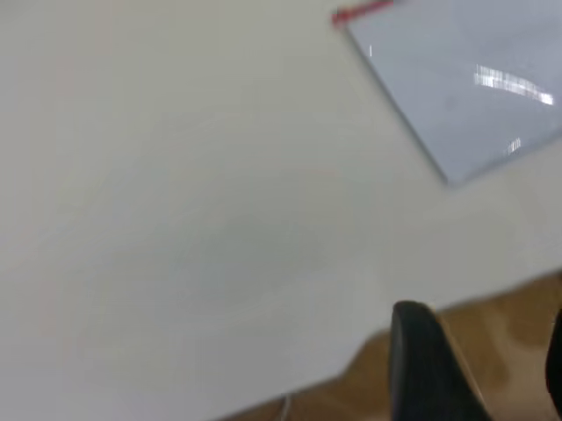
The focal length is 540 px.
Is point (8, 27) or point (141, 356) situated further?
point (8, 27)

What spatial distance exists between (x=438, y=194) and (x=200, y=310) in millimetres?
248

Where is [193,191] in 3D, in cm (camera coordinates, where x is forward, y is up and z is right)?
(52.9, 2.5, -9.2)

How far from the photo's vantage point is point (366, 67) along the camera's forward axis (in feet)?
1.903

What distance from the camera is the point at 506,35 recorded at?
58.6cm

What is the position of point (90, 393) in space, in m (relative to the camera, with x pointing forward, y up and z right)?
(0.453, -0.148, -0.164)

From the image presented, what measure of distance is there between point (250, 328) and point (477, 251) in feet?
0.708

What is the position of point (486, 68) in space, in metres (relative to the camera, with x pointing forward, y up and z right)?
(0.568, 0.155, 0.209)

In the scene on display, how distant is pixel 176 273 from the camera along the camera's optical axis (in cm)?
49.4

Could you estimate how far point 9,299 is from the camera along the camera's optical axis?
0.490 meters

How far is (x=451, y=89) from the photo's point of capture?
0.558m

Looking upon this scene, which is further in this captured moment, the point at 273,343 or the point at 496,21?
the point at 496,21

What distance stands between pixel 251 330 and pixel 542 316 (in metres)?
0.251

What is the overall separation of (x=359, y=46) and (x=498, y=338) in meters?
0.332

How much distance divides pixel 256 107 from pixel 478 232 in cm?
25.5

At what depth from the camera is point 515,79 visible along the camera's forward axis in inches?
22.09

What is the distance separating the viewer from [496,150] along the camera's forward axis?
52.8 centimetres

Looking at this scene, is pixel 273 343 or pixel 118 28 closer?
pixel 273 343

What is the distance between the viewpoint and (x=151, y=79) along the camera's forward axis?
1.927 feet

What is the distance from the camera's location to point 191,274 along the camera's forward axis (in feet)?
1.616

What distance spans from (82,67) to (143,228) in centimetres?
21.5
